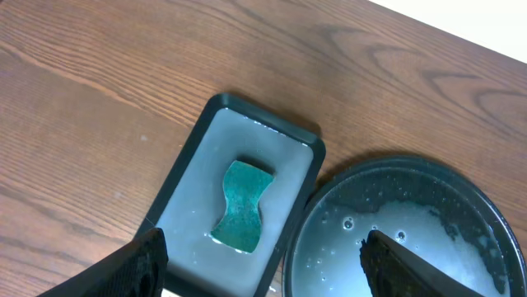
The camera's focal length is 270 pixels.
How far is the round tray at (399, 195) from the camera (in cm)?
41.6
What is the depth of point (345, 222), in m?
0.402
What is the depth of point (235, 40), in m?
0.458
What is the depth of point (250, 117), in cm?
42.7
